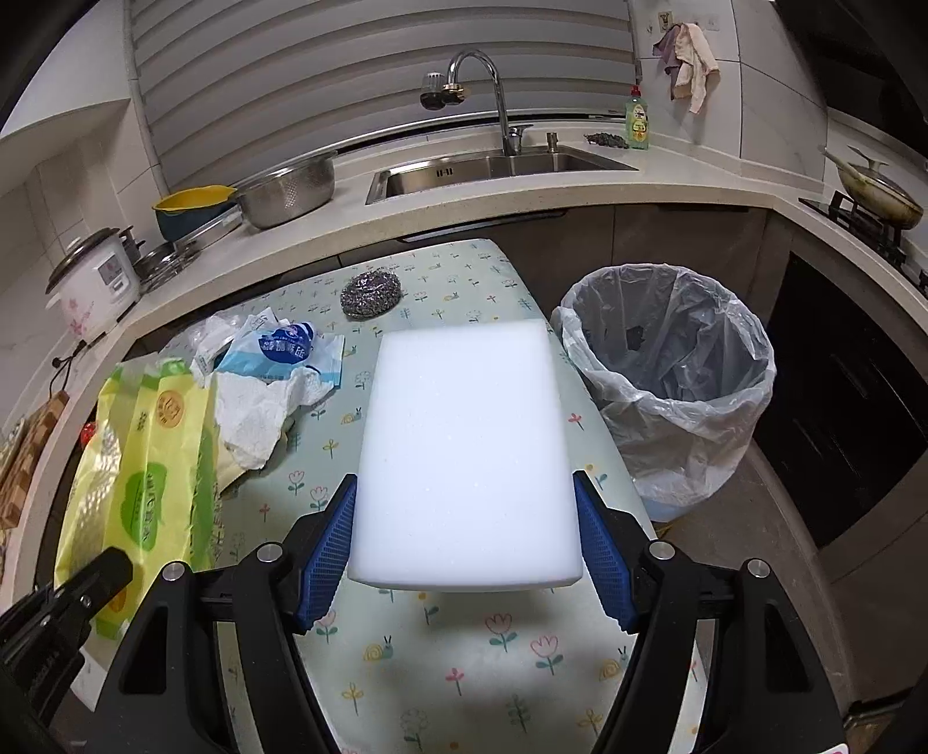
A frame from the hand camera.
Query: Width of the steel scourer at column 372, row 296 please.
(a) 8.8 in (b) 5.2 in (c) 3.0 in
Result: c
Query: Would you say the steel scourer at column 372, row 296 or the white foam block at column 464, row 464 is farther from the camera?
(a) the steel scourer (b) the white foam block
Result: a
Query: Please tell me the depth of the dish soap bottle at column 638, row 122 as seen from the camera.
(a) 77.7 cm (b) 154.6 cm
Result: a
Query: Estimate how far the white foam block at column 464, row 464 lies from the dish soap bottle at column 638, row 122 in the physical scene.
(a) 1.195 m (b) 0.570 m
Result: a
